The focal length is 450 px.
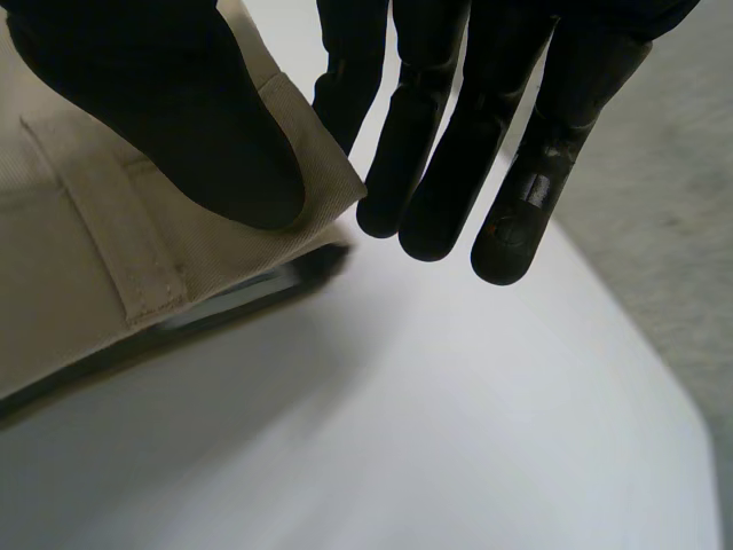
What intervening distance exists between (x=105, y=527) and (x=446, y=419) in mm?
174

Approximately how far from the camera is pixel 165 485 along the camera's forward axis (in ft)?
0.501

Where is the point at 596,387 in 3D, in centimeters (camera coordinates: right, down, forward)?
(21.4, 10.7, 41.0)

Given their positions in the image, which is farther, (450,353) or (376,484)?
(450,353)

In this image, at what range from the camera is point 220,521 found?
6.19 inches

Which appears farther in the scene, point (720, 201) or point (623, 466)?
point (720, 201)

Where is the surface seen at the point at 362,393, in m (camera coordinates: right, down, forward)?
(0.000, 0.062, 0.228)

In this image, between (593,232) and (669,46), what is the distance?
21.9 centimetres

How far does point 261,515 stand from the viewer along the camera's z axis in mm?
167

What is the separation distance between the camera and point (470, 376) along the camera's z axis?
29.1 centimetres

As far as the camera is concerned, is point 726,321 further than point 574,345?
Yes

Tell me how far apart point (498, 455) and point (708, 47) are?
48.6cm

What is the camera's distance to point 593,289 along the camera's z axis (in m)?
0.557

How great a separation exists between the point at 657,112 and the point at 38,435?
617 mm

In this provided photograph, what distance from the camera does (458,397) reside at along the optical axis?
274mm

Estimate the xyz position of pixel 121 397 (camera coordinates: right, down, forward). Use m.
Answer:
(-0.085, 0.044, 0.158)

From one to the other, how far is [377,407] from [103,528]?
0.418 feet

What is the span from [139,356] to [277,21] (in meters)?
0.333

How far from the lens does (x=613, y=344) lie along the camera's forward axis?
1.631 feet

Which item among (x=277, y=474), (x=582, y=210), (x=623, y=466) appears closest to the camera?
(x=277, y=474)

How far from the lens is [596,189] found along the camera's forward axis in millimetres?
565

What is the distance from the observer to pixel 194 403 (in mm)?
173

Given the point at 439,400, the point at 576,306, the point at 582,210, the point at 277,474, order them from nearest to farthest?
the point at 277,474 < the point at 439,400 < the point at 576,306 < the point at 582,210
